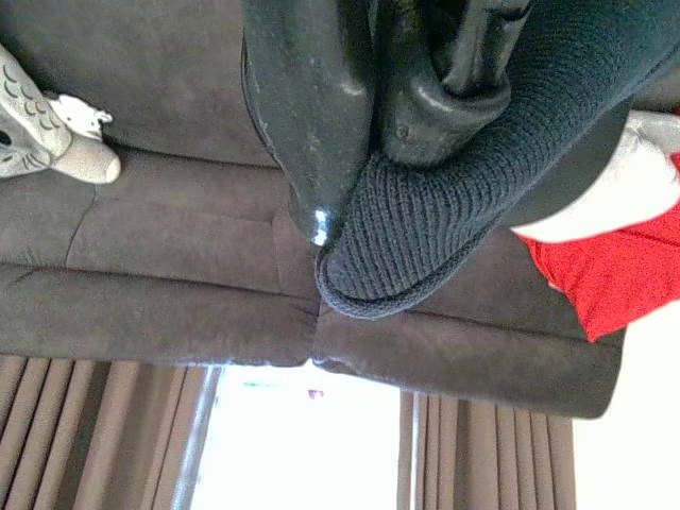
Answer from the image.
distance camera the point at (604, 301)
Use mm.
839 millimetres

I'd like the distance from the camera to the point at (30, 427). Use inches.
38.4 inches

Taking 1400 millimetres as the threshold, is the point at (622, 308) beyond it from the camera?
no

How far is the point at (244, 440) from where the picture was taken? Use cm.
110.1 centimetres

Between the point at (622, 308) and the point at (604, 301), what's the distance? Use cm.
3.4 centimetres

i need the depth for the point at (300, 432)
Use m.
1.134 metres

